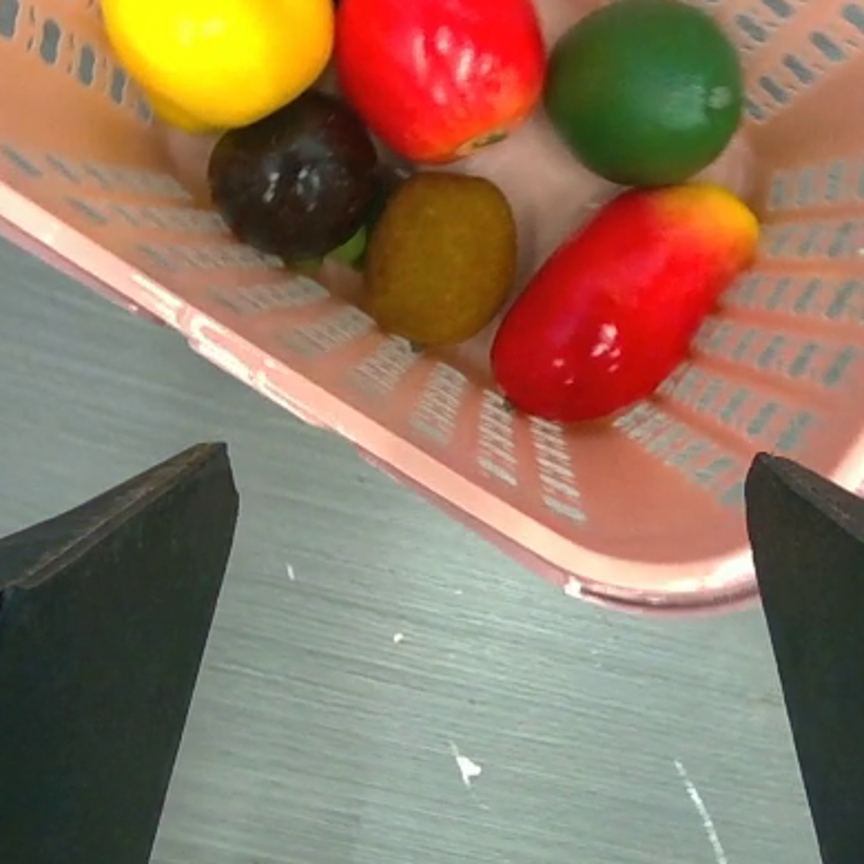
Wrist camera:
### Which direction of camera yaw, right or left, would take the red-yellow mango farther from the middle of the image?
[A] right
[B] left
B

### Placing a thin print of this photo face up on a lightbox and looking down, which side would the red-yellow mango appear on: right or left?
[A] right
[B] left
A

